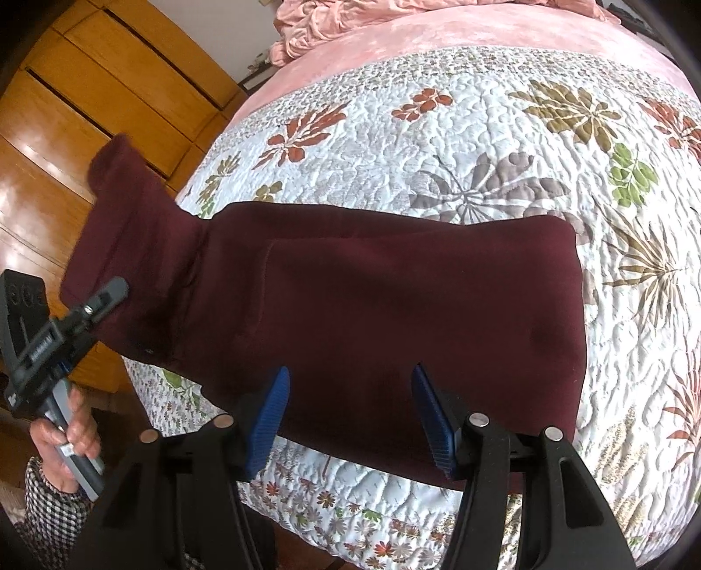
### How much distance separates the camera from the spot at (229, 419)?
Around 75 mm

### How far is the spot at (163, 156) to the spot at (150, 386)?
Around 1692 mm

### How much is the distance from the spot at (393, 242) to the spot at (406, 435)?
Around 118 mm

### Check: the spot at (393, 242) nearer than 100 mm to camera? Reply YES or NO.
NO

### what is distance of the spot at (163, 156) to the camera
Around 1254 mm

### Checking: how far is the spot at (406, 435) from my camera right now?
Around 125 mm

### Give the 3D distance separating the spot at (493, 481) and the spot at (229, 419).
Around 79 mm

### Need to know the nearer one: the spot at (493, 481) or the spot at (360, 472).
The spot at (493, 481)

